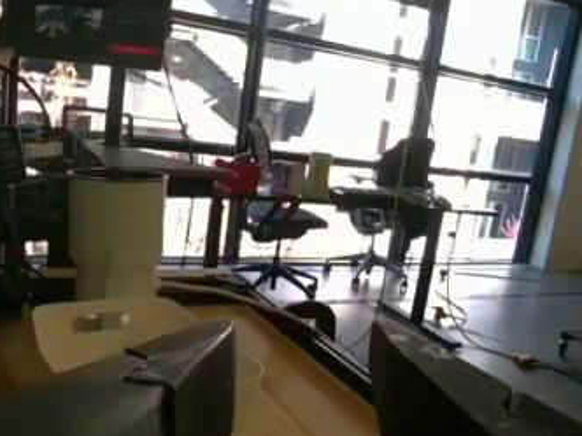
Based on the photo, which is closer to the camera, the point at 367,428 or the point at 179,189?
the point at 367,428

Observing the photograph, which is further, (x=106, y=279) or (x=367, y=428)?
(x=106, y=279)

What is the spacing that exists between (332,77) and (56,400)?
4.209 m

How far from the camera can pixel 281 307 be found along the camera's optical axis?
0.783 m

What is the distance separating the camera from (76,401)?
5.9cm

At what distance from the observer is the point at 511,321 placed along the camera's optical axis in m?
3.825

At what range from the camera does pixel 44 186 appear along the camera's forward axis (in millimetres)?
784

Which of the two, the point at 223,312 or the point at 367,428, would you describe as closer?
the point at 367,428

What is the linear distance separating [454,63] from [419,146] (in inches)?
46.12

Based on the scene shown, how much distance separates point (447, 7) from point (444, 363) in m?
4.679

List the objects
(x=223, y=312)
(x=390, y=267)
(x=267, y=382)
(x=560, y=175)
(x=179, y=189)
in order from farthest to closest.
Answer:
1. (x=560, y=175)
2. (x=390, y=267)
3. (x=179, y=189)
4. (x=223, y=312)
5. (x=267, y=382)

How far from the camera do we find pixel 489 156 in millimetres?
4824

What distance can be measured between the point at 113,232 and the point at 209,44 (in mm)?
3380

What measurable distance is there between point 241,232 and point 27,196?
2.795 m

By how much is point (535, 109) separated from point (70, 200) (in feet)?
16.259

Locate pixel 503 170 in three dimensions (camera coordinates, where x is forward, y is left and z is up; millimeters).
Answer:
(4906, -1775, 391)

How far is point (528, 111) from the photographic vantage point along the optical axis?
4.907 metres

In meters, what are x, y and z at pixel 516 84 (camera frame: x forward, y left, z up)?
(4.793, -1.822, 1.079)

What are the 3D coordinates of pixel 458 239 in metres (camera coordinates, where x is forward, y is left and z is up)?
(4.827, -1.383, -0.180)

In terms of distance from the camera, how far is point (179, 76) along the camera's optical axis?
12.171ft

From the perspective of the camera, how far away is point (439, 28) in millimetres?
4323

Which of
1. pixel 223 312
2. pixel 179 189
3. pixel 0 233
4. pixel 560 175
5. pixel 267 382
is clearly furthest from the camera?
pixel 560 175

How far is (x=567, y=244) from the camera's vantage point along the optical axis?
16.409 ft
